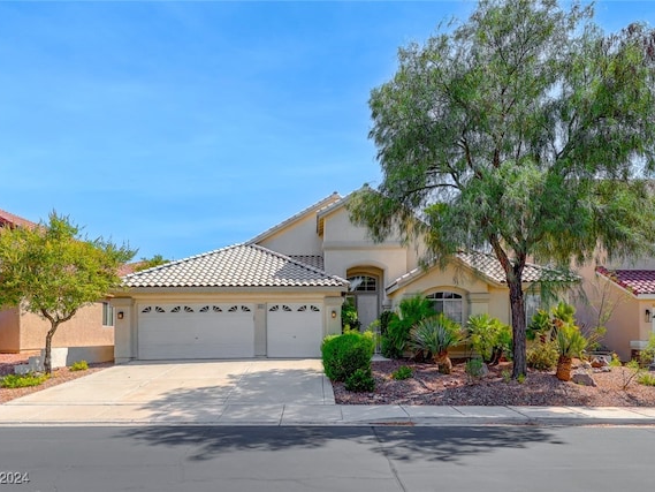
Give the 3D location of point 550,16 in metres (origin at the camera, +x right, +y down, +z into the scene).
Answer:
(5.65, -5.79, 14.25)

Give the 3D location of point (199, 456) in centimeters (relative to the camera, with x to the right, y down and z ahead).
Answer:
(-194, 320, 862)

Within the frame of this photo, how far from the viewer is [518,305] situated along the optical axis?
15.4 m

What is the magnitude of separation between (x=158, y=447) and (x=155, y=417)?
2.56 metres

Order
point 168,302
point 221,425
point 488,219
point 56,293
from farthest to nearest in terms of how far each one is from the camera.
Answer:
1. point 168,302
2. point 56,293
3. point 488,219
4. point 221,425

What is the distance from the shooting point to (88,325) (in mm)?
27373

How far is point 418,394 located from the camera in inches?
551

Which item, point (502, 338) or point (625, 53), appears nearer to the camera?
point (625, 53)

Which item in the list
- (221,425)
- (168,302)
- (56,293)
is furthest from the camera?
(168,302)

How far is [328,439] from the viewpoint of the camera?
9.77 m

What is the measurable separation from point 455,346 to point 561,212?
7531mm

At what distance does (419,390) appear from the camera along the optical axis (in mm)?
14463

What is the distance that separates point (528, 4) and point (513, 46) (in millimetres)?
1084

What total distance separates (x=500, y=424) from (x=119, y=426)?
753cm

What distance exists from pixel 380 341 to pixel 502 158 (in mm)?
8472

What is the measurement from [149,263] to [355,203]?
75.8ft

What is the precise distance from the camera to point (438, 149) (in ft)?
46.6

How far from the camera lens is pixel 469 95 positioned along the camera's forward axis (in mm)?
13890

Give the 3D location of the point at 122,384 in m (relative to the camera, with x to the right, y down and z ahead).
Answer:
(-5.56, 3.75, 15.40)

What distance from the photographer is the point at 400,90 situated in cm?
1485

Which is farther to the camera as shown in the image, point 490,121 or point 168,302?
point 168,302

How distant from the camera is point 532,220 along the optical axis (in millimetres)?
12848
